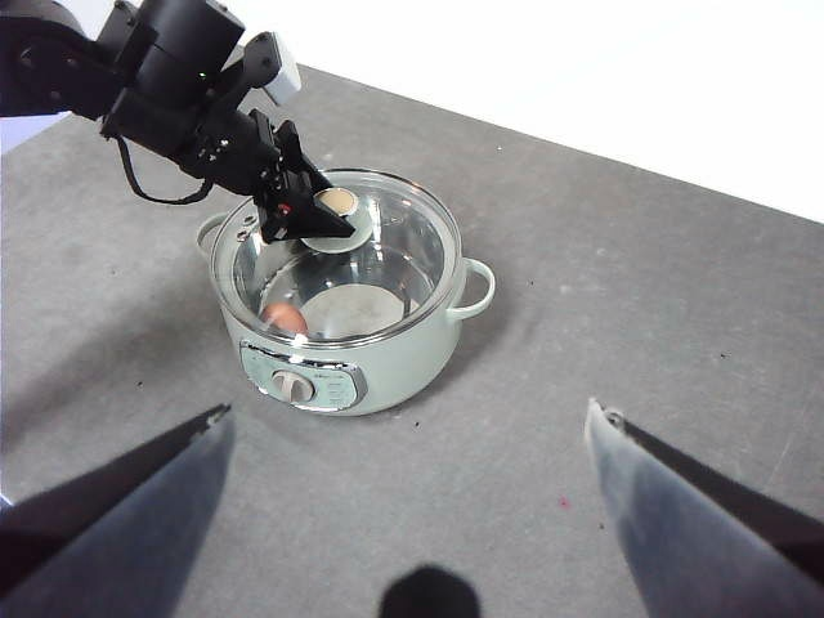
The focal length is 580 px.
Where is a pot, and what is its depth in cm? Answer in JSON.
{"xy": [374, 344], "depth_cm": 49.2}
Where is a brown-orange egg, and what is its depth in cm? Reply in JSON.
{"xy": [278, 314], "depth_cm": 57.0}
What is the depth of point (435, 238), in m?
0.584
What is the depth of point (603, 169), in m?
0.845
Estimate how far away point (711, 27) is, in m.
0.675
